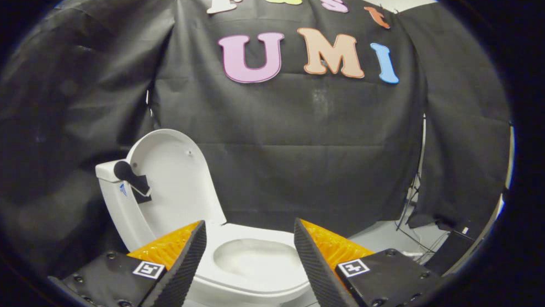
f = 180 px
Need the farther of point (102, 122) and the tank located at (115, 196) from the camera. Point (102, 122)
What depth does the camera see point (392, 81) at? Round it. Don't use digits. Seventy-five centimetres
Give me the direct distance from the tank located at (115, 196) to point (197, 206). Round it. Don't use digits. Thirty-two centimetres
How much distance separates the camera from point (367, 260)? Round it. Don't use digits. Seven centimetres
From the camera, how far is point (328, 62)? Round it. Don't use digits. Seventy-two centimetres
